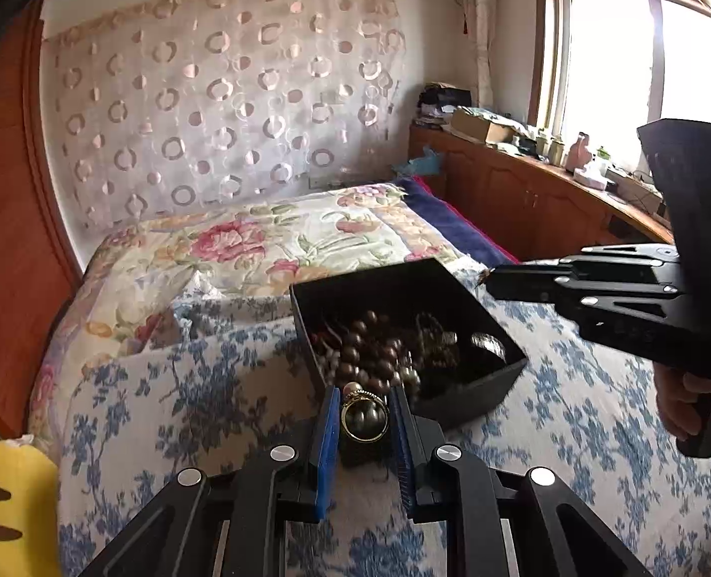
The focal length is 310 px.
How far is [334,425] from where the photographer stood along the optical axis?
9.5 centimetres

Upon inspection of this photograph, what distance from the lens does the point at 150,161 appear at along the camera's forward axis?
1.468 meters

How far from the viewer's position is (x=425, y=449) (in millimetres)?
79

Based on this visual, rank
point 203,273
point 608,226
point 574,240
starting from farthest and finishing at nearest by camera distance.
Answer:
point 574,240
point 608,226
point 203,273

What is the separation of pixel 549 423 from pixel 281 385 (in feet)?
0.706

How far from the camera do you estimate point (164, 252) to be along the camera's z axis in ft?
3.146

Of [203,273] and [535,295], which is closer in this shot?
[535,295]

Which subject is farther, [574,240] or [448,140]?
[448,140]

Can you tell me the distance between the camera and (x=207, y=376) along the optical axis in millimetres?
226

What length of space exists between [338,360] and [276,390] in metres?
0.056

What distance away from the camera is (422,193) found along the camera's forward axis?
1.327 metres

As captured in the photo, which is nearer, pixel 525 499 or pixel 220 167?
pixel 525 499

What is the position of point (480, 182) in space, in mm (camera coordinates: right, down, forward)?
(706, -621, 1586)

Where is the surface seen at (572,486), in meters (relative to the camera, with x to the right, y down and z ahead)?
(0.156, 0.138, 0.145)

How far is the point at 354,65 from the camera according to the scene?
5.284 feet

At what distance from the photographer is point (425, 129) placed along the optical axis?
189.2cm

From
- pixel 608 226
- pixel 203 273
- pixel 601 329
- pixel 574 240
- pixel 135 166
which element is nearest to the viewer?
pixel 601 329

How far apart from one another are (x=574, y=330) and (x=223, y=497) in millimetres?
347

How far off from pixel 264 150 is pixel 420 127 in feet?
3.517

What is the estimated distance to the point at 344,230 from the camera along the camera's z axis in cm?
106.3

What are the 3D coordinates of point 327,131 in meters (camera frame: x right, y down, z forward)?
(-0.191, -1.041, 1.840)

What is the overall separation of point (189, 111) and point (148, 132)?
0.908ft

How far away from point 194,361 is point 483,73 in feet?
7.375
